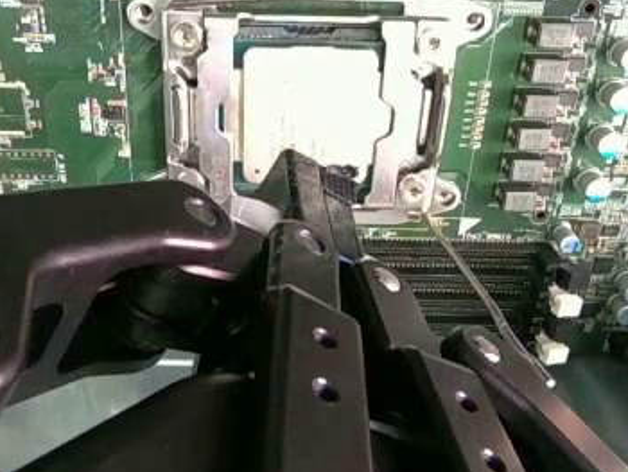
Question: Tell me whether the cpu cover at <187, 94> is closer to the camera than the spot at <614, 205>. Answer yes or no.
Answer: Yes.

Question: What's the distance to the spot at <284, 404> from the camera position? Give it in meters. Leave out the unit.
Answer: 0.078

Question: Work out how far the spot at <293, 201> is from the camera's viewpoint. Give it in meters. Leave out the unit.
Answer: 0.142

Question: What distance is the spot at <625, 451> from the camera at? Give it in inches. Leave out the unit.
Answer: 9.1

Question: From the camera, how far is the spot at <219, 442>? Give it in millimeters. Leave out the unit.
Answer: 78

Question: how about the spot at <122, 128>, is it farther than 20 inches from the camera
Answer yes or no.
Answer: No.

